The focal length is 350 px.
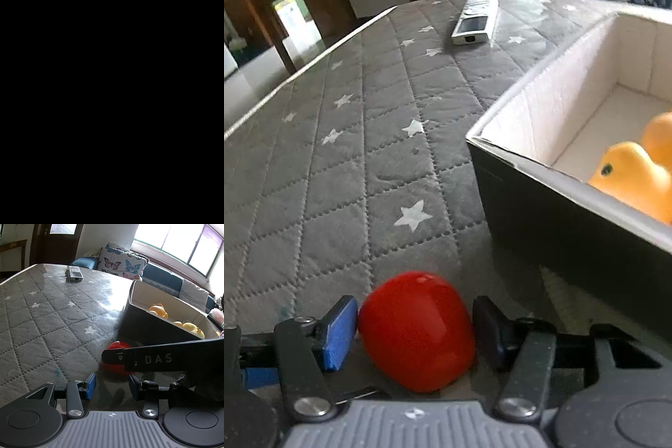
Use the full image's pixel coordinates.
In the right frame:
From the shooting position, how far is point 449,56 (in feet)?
1.198

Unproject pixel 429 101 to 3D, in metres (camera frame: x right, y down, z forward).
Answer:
(-0.015, -0.113, 0.311)

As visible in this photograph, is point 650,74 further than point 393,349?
Yes

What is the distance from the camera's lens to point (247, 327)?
0.200 metres

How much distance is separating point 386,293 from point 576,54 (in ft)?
0.578

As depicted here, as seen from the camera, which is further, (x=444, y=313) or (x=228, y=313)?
(x=228, y=313)

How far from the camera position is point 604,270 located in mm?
133

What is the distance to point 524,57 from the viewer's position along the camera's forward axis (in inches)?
12.84

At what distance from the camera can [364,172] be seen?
26.8 centimetres

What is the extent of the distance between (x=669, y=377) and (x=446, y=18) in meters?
0.529

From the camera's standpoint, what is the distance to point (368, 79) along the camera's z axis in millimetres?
379

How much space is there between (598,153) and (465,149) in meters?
0.097

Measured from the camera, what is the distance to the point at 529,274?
18.0 centimetres

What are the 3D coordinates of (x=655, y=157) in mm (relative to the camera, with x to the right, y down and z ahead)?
(105, -32, 153)

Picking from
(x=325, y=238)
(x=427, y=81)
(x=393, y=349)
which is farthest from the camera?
(x=427, y=81)

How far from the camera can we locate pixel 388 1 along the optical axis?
2227mm

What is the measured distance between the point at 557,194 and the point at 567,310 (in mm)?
70
